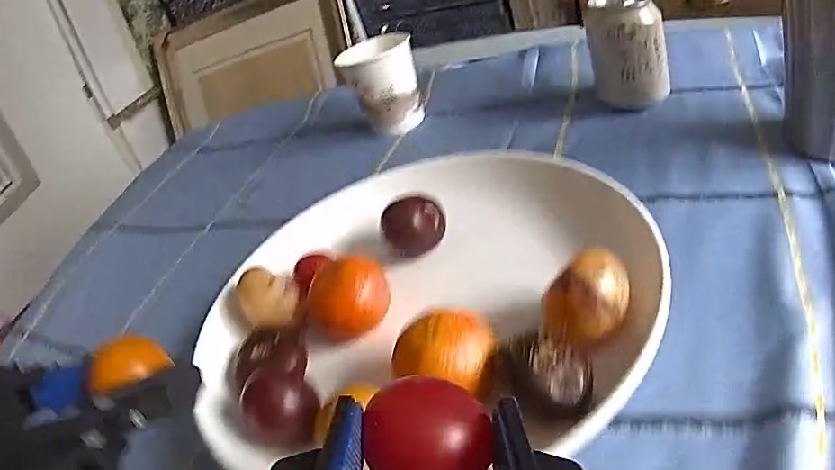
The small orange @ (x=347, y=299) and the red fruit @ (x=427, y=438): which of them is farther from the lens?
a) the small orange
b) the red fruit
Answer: a
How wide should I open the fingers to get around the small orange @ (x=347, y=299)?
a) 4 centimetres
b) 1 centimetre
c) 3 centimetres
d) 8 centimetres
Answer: a
